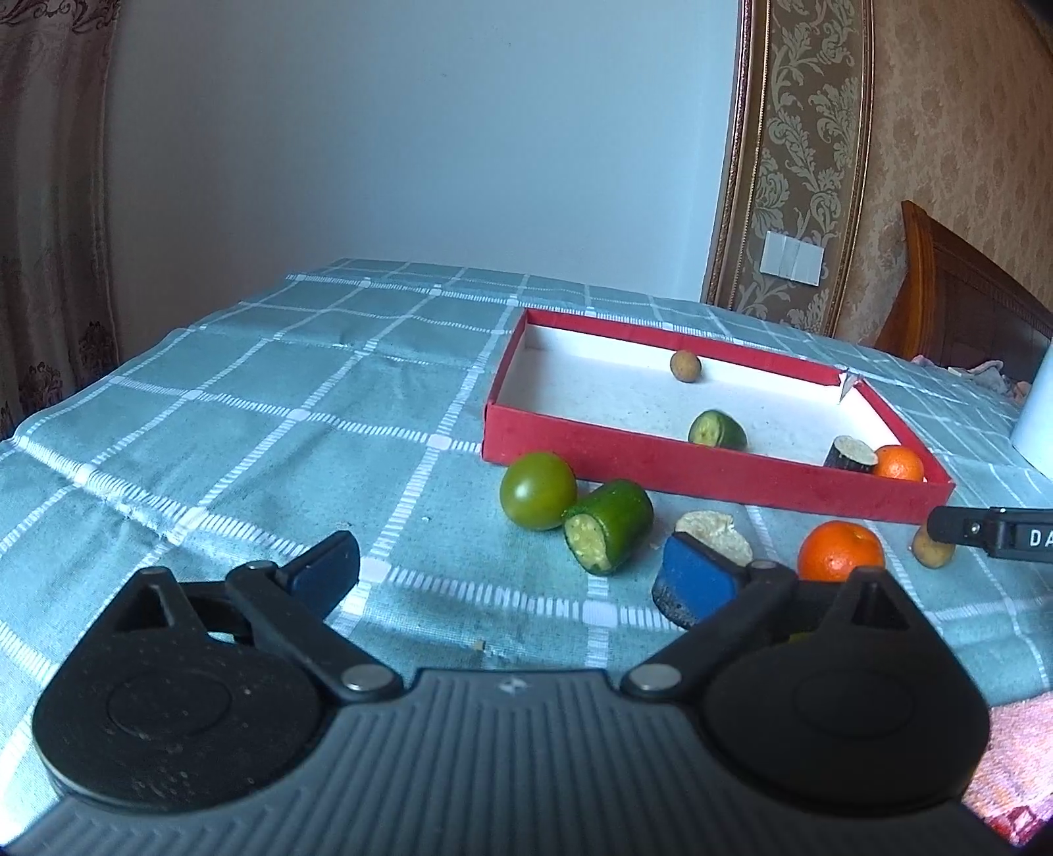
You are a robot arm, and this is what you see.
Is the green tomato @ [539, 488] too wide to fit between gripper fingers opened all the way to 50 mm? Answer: No.
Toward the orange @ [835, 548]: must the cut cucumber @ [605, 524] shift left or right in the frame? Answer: Right.
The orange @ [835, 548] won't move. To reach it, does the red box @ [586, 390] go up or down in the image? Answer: Down.
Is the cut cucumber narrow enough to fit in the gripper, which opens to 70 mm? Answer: Yes.
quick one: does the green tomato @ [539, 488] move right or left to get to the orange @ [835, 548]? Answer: Right.
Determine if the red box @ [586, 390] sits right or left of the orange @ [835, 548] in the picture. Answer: Left.
